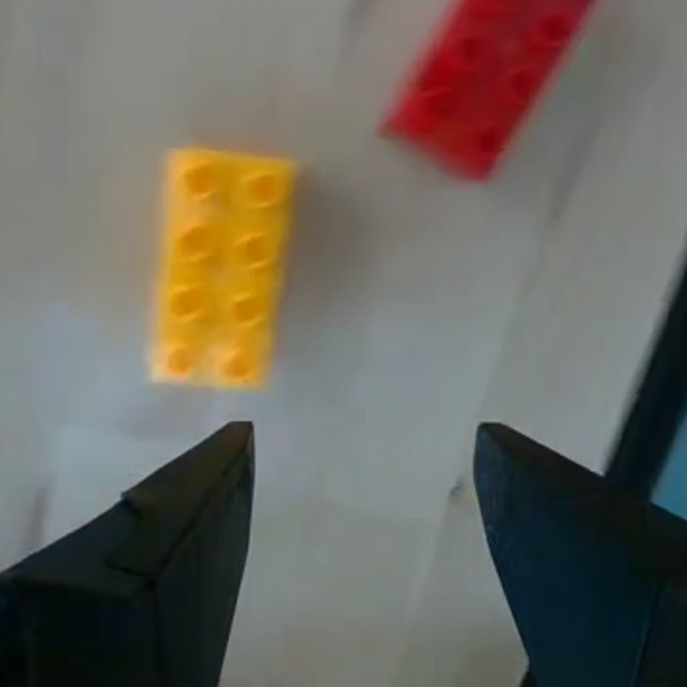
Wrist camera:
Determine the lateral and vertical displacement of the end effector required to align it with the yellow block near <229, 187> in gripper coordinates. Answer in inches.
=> left: 1.3, then up: 1.5
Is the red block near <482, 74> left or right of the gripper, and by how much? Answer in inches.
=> right: 1.2
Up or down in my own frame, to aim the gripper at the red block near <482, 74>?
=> up
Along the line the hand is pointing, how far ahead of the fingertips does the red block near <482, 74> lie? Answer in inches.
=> 3.0
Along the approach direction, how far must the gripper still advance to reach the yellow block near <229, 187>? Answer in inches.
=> 2.7
